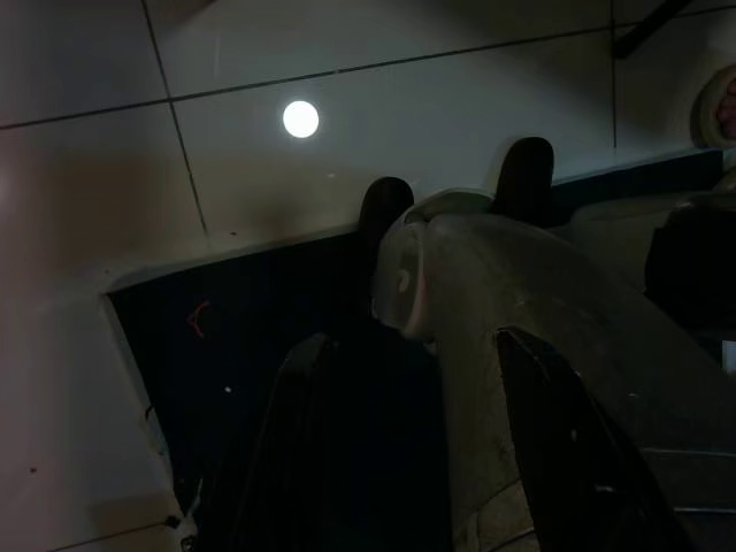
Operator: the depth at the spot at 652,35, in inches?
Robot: 23.8 in.
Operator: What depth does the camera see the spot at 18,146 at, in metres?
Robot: 0.557 m.
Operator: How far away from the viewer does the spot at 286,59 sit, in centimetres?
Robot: 58.3 cm.
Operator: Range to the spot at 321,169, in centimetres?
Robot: 61.4 cm.
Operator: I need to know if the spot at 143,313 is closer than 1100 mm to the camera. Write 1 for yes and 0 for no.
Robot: 1
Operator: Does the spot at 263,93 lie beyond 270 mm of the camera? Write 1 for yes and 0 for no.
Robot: 1
